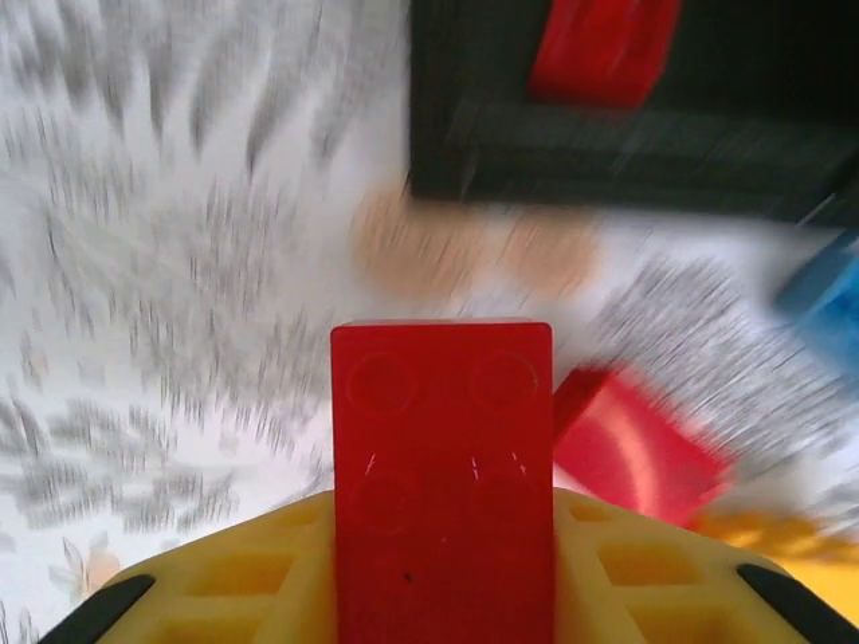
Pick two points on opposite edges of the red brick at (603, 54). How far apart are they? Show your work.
Physical size ~ 3.6 cm
Edge pixels: (536, 54), (666, 54)
Size in pixels = 666 - 536 = 130 px
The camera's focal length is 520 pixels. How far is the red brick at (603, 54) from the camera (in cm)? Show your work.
Depth = focal length * physical size / size in pixels = 520 * 3.6 / 130 = 14.4 cm
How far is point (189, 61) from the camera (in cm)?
16.3
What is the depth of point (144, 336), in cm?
16.0
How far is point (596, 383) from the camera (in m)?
0.14
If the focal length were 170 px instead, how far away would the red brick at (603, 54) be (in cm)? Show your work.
Depth = focal length * physical size / size in pixels = 170 * 3.6 / 130 = 4.7 cm
